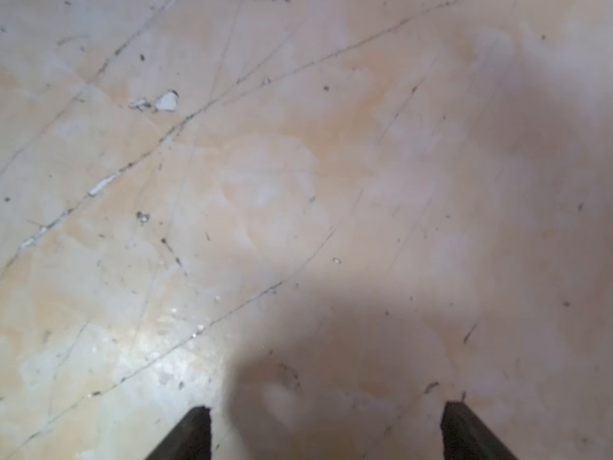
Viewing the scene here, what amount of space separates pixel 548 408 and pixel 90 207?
163 mm

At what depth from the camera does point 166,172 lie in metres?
0.110

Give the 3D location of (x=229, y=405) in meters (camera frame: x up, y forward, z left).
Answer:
(-0.054, 0.107, 0.025)

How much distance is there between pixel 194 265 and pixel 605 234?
0.135 m

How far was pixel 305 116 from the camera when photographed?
0.355ft

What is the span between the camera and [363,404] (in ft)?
0.343

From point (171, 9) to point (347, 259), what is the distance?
0.310ft

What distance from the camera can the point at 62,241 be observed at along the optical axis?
0.367 ft

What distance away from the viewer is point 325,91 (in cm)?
10.8

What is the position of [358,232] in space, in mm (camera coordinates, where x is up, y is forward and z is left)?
(-1, 106, -17)

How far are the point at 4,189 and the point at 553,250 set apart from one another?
0.180 meters

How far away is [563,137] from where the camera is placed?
103 millimetres

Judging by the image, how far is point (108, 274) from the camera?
11.1 centimetres

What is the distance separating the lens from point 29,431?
111mm

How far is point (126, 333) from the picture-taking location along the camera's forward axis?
0.360 feet

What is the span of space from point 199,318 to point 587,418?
132mm

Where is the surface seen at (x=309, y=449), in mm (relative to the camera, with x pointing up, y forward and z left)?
(-68, 105, -1)
